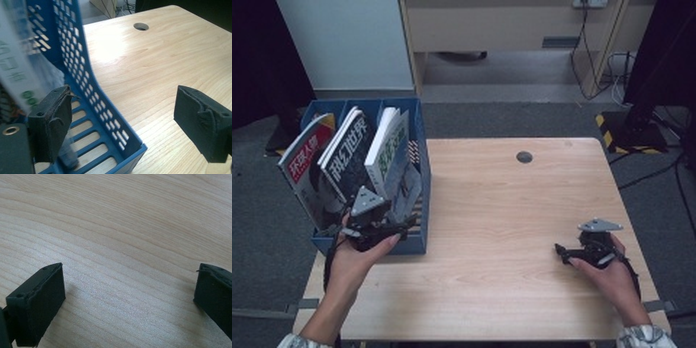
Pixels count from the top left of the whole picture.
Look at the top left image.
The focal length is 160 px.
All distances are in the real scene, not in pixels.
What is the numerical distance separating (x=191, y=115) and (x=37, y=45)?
286 millimetres

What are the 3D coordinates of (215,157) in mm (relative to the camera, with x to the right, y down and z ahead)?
(44, 31, 73)

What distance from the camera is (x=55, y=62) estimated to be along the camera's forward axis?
326 millimetres

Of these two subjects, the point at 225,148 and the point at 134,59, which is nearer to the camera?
the point at 225,148

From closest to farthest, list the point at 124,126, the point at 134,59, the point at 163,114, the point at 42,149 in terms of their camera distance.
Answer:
the point at 42,149
the point at 124,126
the point at 163,114
the point at 134,59

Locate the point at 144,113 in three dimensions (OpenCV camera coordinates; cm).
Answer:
(5.2, 4.9, 29.3)

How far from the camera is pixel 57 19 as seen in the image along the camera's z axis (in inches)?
9.86

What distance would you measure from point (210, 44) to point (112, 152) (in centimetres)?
44.1

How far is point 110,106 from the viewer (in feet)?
0.64

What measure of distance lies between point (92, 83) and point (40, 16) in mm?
150

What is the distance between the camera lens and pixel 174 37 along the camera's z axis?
0.48m

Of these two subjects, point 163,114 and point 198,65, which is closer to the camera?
point 163,114

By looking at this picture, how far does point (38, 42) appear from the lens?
0.923 feet

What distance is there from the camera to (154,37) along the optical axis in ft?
1.55

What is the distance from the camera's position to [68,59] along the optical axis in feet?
0.94

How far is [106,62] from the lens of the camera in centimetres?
37.7

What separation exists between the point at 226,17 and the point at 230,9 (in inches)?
2.20
